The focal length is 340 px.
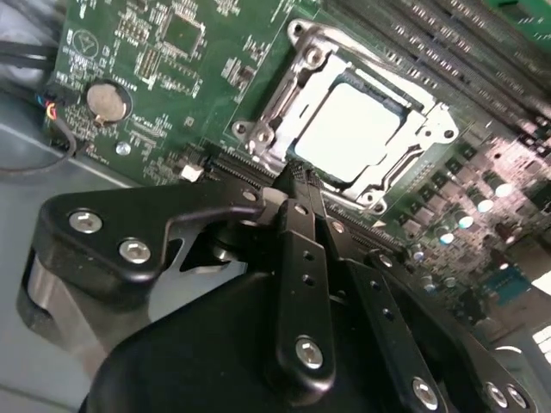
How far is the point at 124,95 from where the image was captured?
0.174 metres

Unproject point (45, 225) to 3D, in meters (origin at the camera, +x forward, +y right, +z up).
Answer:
(0.065, -0.044, -0.004)

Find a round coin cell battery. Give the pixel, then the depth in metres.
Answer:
[108,101], 0.173 metres

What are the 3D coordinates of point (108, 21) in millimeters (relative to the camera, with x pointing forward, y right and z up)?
(158, -77, 86)

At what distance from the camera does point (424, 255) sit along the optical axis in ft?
0.728

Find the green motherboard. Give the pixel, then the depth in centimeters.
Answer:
(156,70), 16.9 centimeters

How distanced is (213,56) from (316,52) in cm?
5.0

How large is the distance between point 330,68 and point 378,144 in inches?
1.83

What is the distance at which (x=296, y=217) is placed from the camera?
0.372 ft

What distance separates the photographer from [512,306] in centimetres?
22.1

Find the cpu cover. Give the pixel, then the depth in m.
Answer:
(379, 184), 0.193 m

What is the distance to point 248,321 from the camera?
72mm

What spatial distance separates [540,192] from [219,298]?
0.204m

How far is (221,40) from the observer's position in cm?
16.0

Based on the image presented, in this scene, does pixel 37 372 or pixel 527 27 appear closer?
pixel 37 372

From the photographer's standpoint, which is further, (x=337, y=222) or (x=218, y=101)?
(x=218, y=101)

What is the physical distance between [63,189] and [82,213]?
0.411 ft

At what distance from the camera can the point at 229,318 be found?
2.77 inches

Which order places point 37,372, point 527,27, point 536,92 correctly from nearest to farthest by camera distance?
point 37,372 → point 527,27 → point 536,92

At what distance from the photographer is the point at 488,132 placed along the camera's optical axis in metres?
0.176
